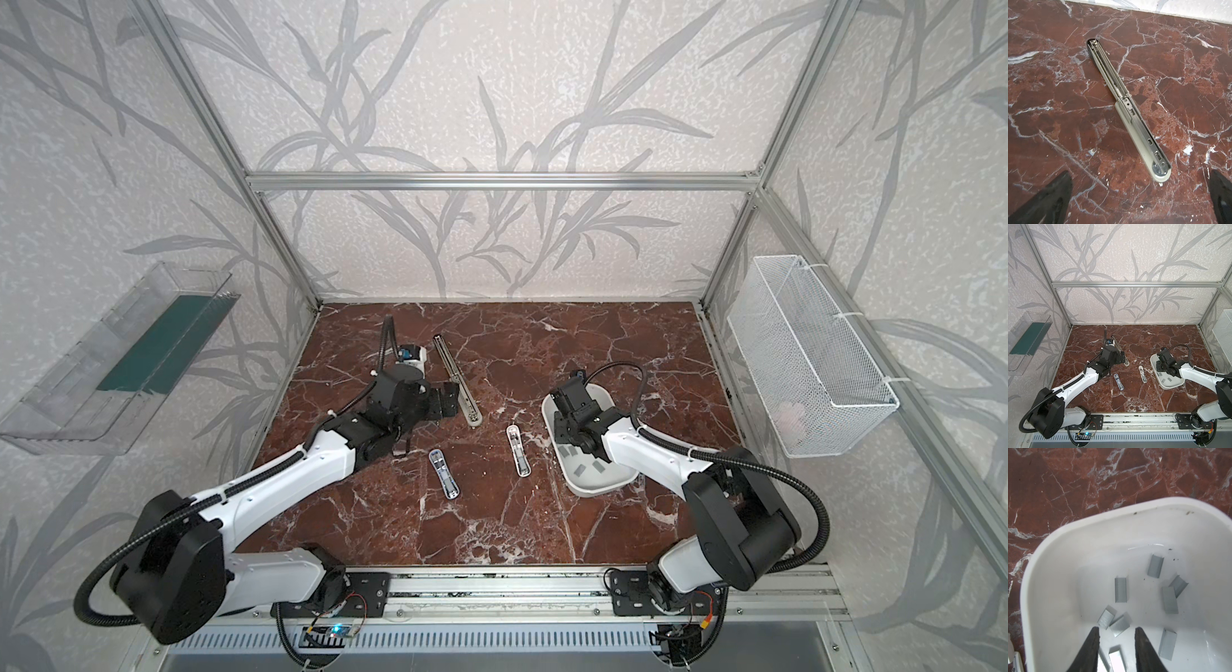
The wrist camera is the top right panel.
distance from camera to the long beige stapler at (1127, 113)? Round it.
~24 cm.
Roughly how long would you say the long beige stapler at (1127, 113) is? Round it.
~29 cm.
